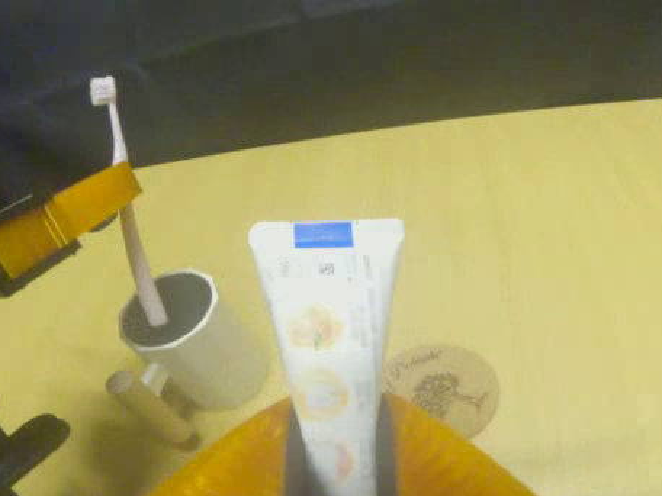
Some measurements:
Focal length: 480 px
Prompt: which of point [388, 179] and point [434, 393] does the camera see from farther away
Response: Point [388, 179]

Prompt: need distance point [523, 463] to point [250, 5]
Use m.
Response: About 0.675 metres

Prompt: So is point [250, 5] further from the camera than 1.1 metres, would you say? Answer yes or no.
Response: No

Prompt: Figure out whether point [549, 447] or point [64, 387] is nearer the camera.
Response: Point [549, 447]

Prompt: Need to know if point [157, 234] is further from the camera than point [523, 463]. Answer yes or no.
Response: Yes

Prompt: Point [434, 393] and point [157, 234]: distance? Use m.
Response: About 0.438 metres

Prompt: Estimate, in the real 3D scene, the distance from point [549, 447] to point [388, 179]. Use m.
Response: About 0.389 metres

